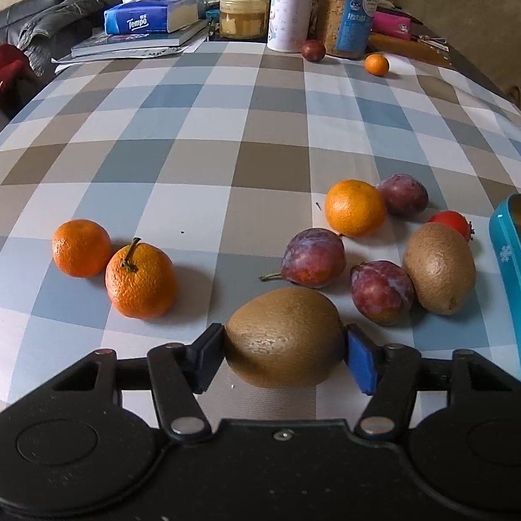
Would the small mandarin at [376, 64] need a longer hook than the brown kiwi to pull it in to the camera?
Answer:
yes
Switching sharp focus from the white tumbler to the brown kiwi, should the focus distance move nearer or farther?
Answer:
nearer
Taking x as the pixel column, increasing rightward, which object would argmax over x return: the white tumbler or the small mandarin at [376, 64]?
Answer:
the small mandarin
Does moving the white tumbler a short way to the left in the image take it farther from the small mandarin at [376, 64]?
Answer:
yes
